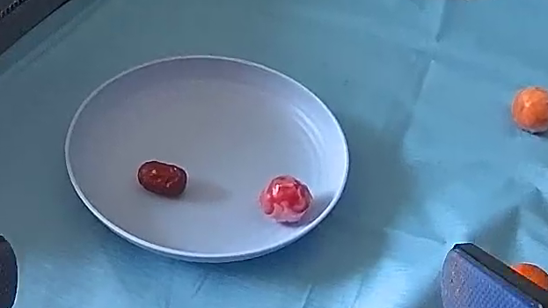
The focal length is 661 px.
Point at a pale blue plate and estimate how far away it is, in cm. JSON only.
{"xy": [149, 109], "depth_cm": 49.3}
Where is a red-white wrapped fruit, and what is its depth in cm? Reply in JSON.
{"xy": [285, 199], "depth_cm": 41.0}
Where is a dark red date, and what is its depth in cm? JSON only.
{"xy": [162, 177], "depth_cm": 43.0}
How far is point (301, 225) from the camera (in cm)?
41.4
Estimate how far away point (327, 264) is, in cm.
40.4
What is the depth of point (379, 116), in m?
0.52
